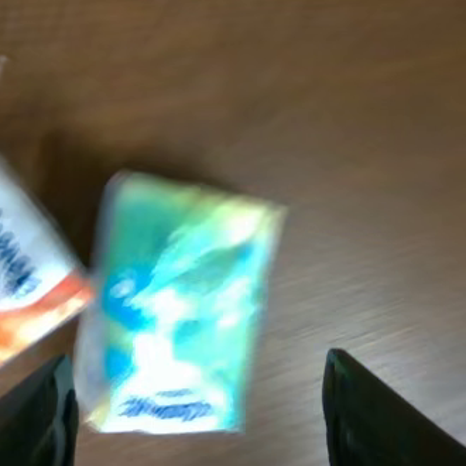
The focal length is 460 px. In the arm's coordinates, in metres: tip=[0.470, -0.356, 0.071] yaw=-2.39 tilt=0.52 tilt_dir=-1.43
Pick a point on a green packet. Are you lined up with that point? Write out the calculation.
Green packet: at (187, 235)
Spot straight below the gripper: (155, 324)
Error right in the image ≈ 0.010 m
Error up in the image ≈ 0.027 m
Image right, in the arm's axes = (cos(yaw), sin(yaw)) = (cos(-2.39), sin(-2.39)) = (-0.731, -0.683)
Image up, in the arm's axes = (-sin(yaw), cos(yaw)) = (0.683, -0.731)
Move = error right × image right + error up × image up = 0.010 × (-0.731, -0.683) + 0.027 × (0.683, -0.731) = (0.011, -0.027) m
Target = tip + move = (0.470, -0.356) + (0.011, -0.027) = (0.481, -0.383) m
Distance to move = √(0.011² + (-0.027)²) = 0.029 m
Lined up (within 0.02 m)? 0.029 ≥ 0.02, so no
